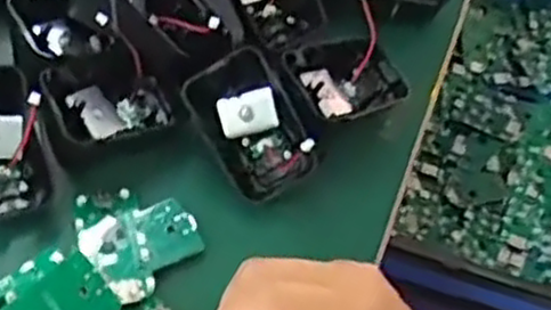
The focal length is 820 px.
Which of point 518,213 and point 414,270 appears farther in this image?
point 518,213

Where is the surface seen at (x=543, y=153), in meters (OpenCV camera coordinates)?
(0.259, 0.000, 0.829)

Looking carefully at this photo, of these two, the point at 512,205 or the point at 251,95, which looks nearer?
the point at 251,95

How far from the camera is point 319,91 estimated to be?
0.414m

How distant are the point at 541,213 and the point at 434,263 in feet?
0.541

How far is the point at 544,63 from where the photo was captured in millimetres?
885

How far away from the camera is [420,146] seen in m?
0.803

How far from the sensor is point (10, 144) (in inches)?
14.98

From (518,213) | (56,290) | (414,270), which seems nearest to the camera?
(56,290)

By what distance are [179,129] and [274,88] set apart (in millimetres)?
52

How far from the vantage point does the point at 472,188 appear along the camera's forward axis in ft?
2.624

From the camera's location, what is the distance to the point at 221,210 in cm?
40.2

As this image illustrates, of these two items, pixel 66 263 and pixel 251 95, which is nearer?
pixel 66 263

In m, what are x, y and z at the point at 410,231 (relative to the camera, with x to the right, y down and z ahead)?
(0.120, 0.070, 0.748)

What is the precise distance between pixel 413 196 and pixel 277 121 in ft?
1.302

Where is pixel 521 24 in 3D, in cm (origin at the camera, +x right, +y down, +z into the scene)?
(25.6, -13.5, 90.0)

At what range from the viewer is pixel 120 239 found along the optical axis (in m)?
0.381

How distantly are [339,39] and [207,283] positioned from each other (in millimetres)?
150

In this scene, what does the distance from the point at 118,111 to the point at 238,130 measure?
0.062 m

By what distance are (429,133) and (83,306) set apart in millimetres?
526

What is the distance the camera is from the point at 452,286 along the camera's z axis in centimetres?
70.9

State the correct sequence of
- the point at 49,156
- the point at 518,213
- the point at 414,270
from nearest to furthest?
the point at 49,156 < the point at 414,270 < the point at 518,213

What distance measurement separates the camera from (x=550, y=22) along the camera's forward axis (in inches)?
35.77
